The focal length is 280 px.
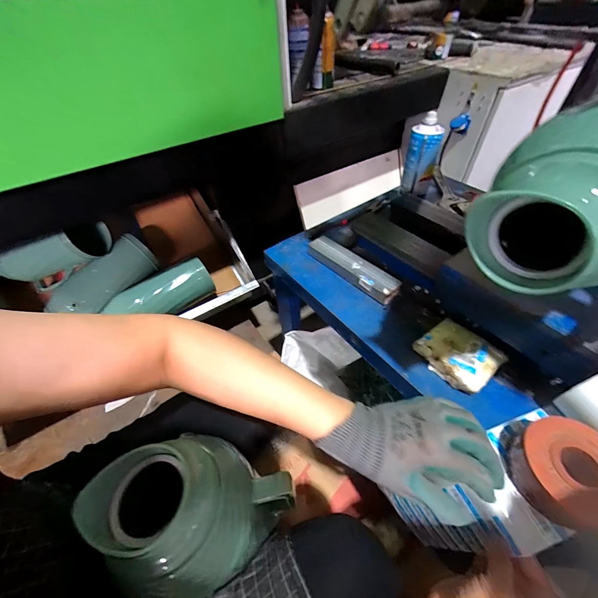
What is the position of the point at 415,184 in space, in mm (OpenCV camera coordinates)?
(262, -258, 636)

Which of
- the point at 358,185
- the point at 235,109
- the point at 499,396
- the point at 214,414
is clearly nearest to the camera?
the point at 499,396

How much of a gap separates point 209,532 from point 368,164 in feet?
4.214

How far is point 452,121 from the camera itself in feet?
3.242

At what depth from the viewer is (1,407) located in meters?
0.197

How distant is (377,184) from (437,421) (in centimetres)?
114.1

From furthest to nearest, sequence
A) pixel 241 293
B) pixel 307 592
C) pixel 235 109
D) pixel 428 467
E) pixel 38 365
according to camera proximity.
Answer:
pixel 241 293, pixel 235 109, pixel 307 592, pixel 428 467, pixel 38 365

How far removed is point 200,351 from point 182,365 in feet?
0.075

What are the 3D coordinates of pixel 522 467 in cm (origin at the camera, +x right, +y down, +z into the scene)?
(25.2, 19.0, 31.8)

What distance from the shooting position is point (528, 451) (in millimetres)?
308

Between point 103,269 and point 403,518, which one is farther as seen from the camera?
point 103,269

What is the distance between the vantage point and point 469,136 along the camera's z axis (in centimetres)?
100.0

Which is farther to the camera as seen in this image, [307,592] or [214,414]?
[214,414]

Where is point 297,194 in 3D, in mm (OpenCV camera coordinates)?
(-7, -402, 1081)

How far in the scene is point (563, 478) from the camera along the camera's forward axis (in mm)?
287

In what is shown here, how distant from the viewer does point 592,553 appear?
0.435 meters

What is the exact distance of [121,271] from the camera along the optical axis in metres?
0.956

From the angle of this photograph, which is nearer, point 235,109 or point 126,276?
point 235,109

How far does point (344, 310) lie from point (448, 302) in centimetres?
16.7

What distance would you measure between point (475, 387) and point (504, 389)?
5.7 cm

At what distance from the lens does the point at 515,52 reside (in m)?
1.084

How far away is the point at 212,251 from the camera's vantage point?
3.847ft

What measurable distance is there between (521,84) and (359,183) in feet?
1.857
